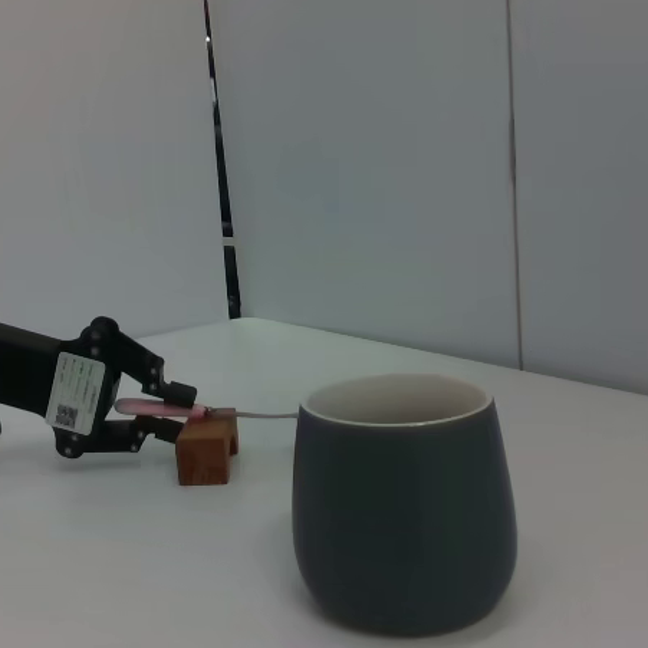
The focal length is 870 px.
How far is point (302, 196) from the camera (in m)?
0.946
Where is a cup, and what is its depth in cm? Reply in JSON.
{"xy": [407, 526], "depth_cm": 34.8}
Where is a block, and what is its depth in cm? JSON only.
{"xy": [209, 440], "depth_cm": 54.7}
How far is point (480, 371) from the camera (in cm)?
75.7
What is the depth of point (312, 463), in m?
0.366
